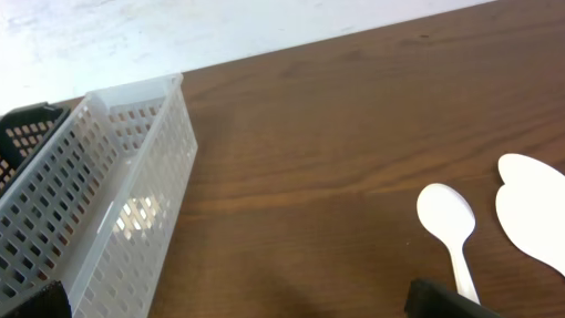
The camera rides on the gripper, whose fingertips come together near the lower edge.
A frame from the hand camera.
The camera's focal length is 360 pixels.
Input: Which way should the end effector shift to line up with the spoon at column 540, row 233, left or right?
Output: Right.
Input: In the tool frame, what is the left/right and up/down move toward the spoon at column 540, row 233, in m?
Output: Move 0.207 m right and 0.062 m down.
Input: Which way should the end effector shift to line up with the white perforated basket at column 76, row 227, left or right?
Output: Left.
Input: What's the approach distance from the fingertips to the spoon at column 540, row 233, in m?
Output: Approximately 0.132 m.
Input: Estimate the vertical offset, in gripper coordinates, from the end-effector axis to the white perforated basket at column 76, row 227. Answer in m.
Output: Shift 0.119 m down.
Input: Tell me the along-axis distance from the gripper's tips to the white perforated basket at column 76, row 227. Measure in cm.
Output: Estimated 22.6 cm.
